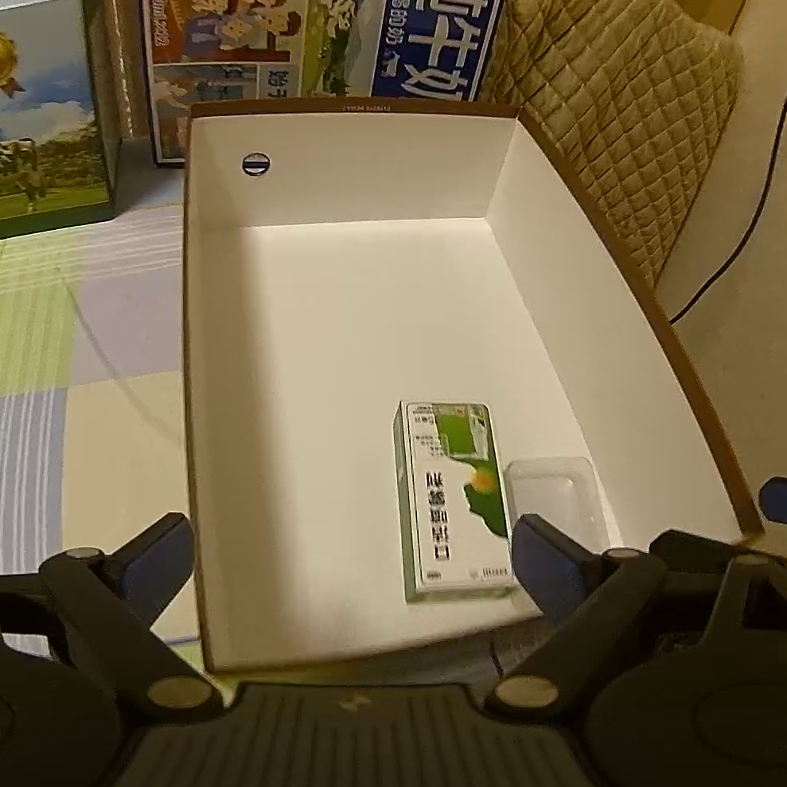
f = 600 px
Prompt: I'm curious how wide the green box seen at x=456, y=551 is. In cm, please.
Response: Roughly 5.8 centimetres.

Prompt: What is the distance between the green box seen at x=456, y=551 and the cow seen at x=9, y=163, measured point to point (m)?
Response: approx 0.407 metres

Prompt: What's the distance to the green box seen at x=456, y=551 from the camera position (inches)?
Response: Close to 11.6 inches.

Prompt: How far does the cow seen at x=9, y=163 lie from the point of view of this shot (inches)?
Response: The cow seen at x=9, y=163 sits about 14.6 inches away.

